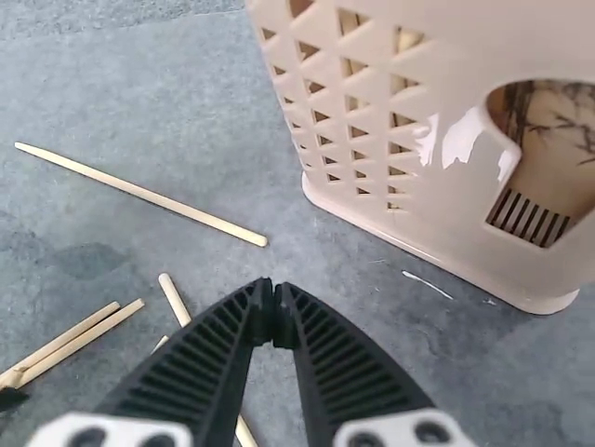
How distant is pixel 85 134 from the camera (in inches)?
11.24

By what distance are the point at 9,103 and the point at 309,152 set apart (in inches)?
10.19

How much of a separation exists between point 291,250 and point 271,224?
0.067 feet

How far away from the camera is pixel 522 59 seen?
0.281ft

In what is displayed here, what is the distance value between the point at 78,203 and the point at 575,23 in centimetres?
26.7

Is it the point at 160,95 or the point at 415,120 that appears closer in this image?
the point at 415,120

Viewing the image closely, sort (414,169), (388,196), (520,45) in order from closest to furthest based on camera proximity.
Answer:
1. (520,45)
2. (414,169)
3. (388,196)

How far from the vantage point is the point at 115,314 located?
8.86 inches

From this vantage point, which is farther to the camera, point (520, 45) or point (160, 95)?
point (160, 95)

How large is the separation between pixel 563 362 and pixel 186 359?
0.564ft

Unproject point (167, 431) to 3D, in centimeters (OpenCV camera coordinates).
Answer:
(-2.4, 3.6, 7.2)

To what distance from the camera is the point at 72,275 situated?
24.0cm

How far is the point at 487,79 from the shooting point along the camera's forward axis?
0.095 metres

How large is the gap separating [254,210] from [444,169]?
5.07 inches

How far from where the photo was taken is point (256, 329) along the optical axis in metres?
0.118

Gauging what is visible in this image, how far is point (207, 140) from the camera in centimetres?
26.8

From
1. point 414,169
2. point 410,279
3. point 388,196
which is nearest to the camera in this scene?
point 414,169

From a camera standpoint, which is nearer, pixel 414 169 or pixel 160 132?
pixel 414 169

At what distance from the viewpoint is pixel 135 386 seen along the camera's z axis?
3.32 inches

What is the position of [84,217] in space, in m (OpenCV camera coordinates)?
(-0.135, -0.004, 0.256)

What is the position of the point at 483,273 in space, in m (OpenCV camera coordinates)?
(0.082, 0.023, 0.195)

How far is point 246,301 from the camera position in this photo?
0.122 meters

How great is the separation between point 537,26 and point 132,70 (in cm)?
29.4
